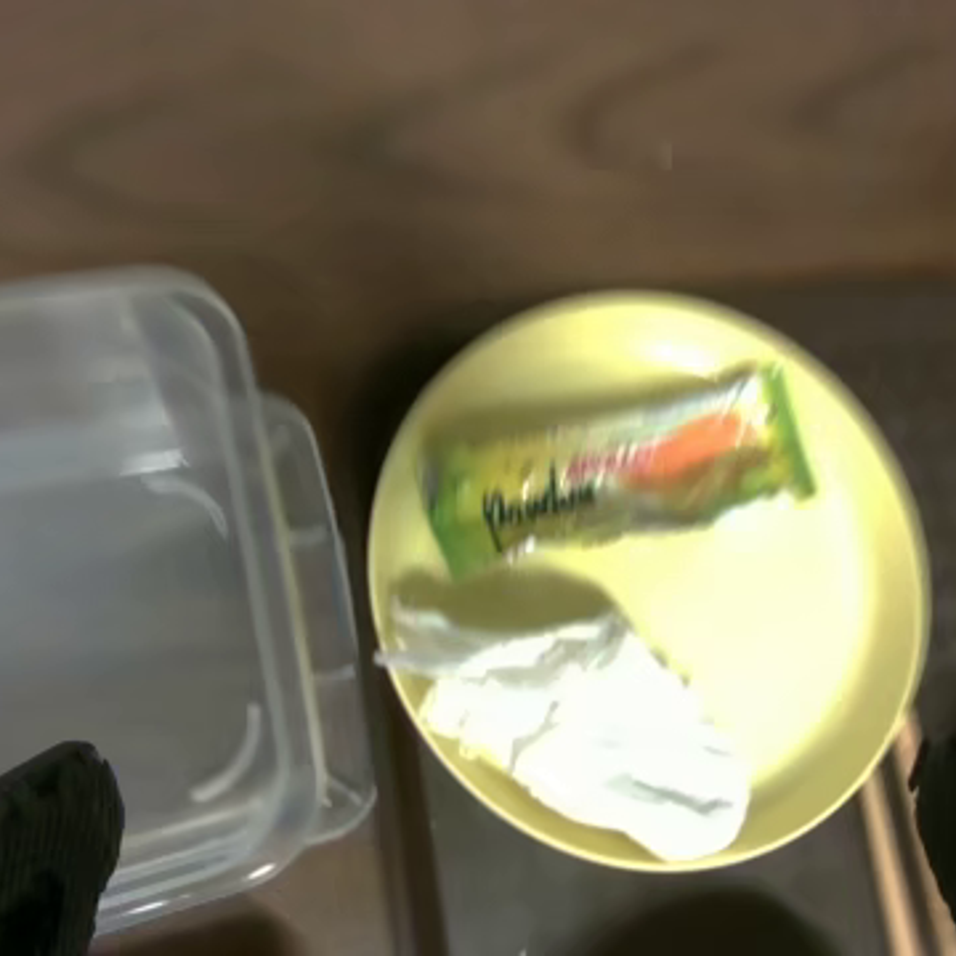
the yellow plate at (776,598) forward distance from tips along the approach axis (mm):
179
the yellow plate offset from gripper (L/R) (mm):
93 to the right
